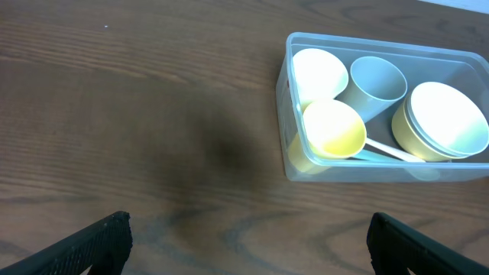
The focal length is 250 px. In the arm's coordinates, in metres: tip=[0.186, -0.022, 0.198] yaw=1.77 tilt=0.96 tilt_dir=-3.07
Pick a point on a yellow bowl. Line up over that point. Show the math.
Yellow bowl: pixel (409, 141)
Going straight down, the gripper lands at: (215, 257)
Offset right in the image ~ 0.266 m
Offset up in the image ~ 0.154 m
Image right, in the arm's axes = (cos(yaw), sin(yaw)) = (cos(1.77), sin(1.77)) = (-0.198, 0.980)
Image up, in the arm's axes = (-sin(yaw), cos(yaw)) = (-0.980, -0.198)
Move = offset right * image right + offset up * image up = 0.266 * (-0.198, 0.980) + 0.154 * (-0.980, -0.198) = (-0.204, 0.230) m
Goal = tip + move = (0.186, -0.022) + (-0.204, 0.230) = (-0.018, 0.208) m
Length of the move = sqrt((-0.204)**2 + 0.230**2) = 0.307 m
Already lined up (within 0.02 m)? 0.307 >= 0.02, so no
